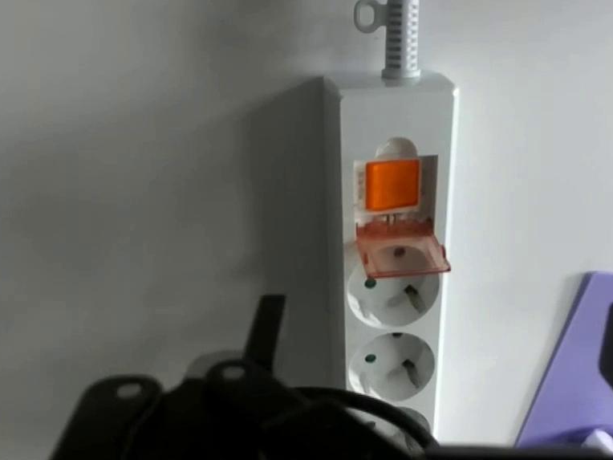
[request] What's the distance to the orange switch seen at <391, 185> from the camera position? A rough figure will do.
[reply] 24cm, roughly.
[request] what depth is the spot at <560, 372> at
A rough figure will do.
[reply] That's 33cm.
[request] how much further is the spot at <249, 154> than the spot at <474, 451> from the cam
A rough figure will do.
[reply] The spot at <249, 154> sits 17cm further back.
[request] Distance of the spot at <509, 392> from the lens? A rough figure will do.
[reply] 34cm or so.
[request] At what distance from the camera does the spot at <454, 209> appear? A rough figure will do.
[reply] Looks like 29cm.
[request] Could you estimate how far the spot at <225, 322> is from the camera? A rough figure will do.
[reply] Its depth is about 30cm.
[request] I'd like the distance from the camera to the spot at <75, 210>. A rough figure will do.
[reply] 27cm from the camera.
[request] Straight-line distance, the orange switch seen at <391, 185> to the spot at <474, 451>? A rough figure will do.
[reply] The distance is about 15cm.
